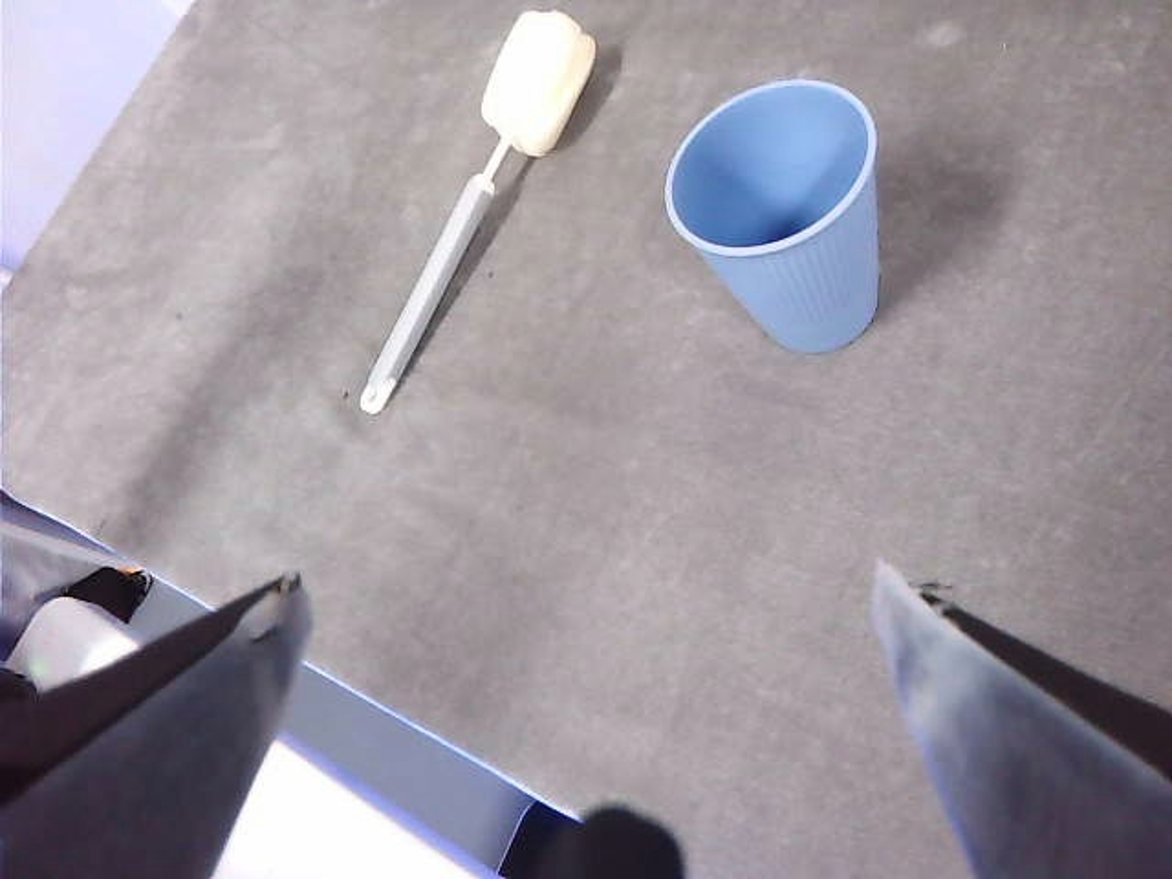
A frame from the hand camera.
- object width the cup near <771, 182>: 0.080 m
